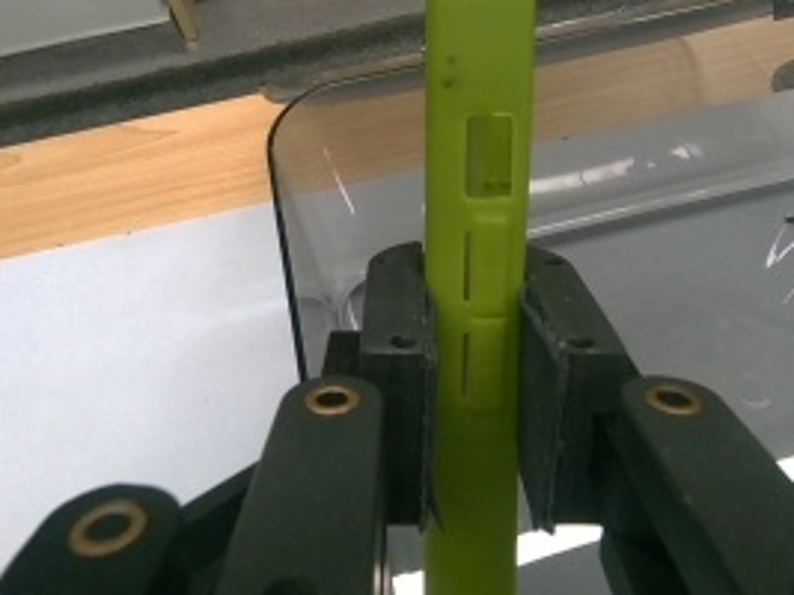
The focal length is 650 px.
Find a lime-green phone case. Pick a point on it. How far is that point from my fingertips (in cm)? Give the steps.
Where the fingertips would meet: pixel (459, 298), depth ≈ 11.2 cm
Lime-green phone case: pixel (480, 203), depth ≈ 9.1 cm
Ahead = object depth − fingertip depth = 9.1 − 11.2 = -2.1 cm
Right of the fingertips ≈ 0.1 cm
Down from the fingertips ≈ -1.5 cm
Straight-line distance = √(ahead² + right² + down²) = √((-2.1)² + 0.1² + (-1.5)²) = 2.6 cm
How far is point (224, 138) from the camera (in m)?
0.34
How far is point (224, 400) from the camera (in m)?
0.24
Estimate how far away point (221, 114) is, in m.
0.35
